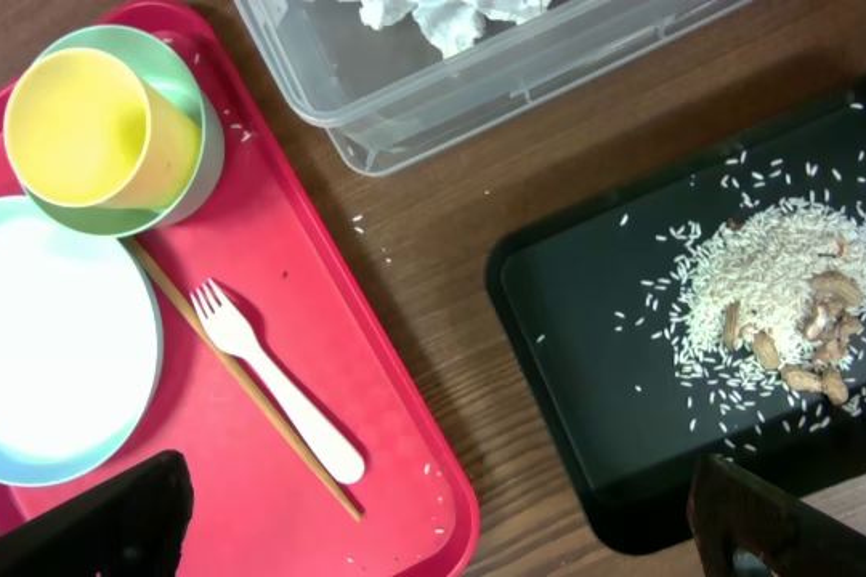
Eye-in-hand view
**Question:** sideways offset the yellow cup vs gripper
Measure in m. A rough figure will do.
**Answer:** left: 0.18 m

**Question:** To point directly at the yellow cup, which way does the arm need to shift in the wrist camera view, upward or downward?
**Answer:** up

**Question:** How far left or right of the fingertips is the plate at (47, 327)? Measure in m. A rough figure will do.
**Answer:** left: 0.26 m

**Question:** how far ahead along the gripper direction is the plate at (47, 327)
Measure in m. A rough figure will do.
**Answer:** ~0.23 m

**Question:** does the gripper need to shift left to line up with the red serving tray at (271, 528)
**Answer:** yep

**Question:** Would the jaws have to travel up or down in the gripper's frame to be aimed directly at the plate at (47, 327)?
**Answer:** down

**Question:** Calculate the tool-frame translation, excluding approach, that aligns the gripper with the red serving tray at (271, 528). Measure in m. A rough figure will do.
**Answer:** left: 0.11 m and down: 0.21 m

